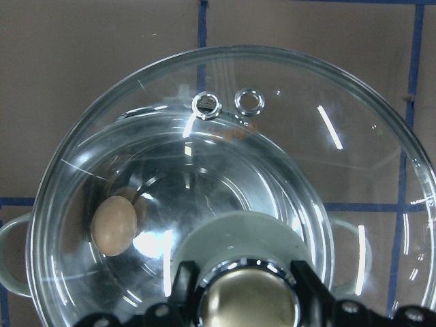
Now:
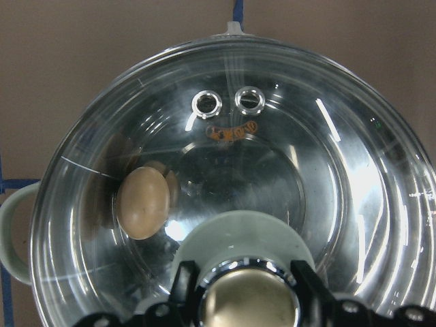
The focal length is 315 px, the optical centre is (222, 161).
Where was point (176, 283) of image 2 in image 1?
on the gripper
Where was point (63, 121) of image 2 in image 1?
[51, 149]
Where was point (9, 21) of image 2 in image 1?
[5, 63]
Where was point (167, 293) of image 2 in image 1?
[133, 300]
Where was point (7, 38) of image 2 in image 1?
[3, 77]
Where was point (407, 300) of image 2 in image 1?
hidden
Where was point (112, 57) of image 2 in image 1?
[94, 96]
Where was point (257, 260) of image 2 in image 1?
moved
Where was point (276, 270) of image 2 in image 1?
moved
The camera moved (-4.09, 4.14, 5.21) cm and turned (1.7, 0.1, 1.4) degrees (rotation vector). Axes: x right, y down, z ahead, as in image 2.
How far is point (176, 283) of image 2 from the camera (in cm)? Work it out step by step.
Match in image 1: it moves with the camera, so can't triangulate
Depth by eye ≈ 13.1 cm
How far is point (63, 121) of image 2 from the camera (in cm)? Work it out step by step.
Match in image 1: (51, 149)
Lens distortion: small
With the camera's turn undone = (51, 149) rotated by (-1.7, -0.1, -1.4) degrees = (50, 163)
Disparity in y = 163 - 121 = 42 px
Pixels from centre = 163 - 161 = 2 px
Depth = (focal length · move down - pixels from centre · move ahead) / disparity = (315 · 4.14 - 2 · 5.21) / 42 = (1304.1 - 10.42) / 42 = 1293.68 / 42 = 30.8 cm
